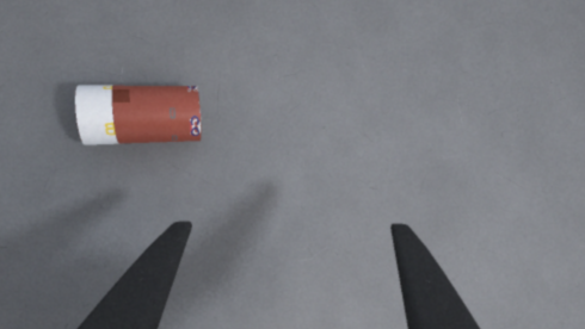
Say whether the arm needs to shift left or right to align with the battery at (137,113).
left
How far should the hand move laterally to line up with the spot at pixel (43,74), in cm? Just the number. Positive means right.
-11.8
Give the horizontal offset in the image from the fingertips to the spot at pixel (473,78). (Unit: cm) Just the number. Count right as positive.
10.7
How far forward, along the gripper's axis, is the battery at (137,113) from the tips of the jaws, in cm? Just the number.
5.1
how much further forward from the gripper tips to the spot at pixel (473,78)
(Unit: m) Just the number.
0.145
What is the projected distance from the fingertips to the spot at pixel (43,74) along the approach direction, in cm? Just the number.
7.4
